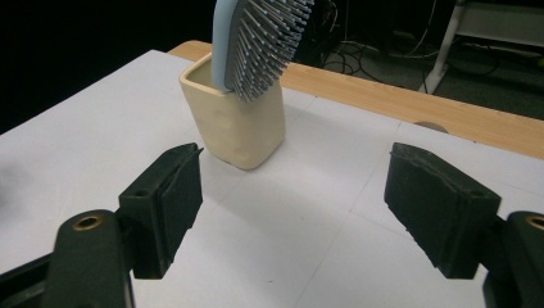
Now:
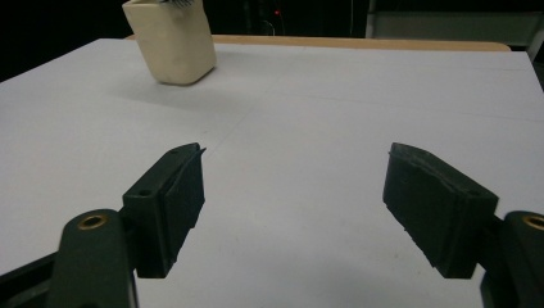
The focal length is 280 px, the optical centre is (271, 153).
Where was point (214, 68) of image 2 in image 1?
[283, 142]
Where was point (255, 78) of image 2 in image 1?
[335, 177]
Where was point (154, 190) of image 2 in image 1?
on the gripper
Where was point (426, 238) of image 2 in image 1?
on the gripper
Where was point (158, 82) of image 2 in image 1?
[214, 156]
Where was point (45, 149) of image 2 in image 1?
hidden
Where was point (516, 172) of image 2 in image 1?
out of view
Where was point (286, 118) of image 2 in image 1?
[380, 285]
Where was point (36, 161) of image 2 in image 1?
hidden
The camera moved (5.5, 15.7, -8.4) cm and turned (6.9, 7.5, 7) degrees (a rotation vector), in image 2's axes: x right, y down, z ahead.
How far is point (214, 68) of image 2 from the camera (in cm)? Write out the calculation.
In image 1: (283, 142)
Lens distortion: small
Without the rotation = (283, 142) rotated by (-6.9, -7.5, -7) degrees = (247, 177)
Parallax in y = 177 − 68 = 109 px
Pixels from centre = 177 − 153 = 24 px
Depth = (focal length × move down − pixels from centre × move ahead) ÷ parallax = (280 × 15.7 − 24 × (-8.4)) ÷ 109 = (4396 − (-201.6)) ÷ 109 = 4597.6 ÷ 109 = 42.2 cm
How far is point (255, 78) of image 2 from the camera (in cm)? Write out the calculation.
In image 1: (335, 177)
Lens distortion: small
Without the rotation = (335, 177) rotated by (-6.9, -7.5, -7) degrees = (303, 205)
Parallax in y = 205 − 78 = 127 px
Pixels from centre = 205 − 153 = 52 px
Depth = (focal length × move down − pixels from centre × move ahead) ÷ parallax = (280 × 15.7 − 52 × (-8.4)) ÷ 127 = (4396 − (-436.8)) ÷ 127 = 4832.8 ÷ 127 = 38.1 cm
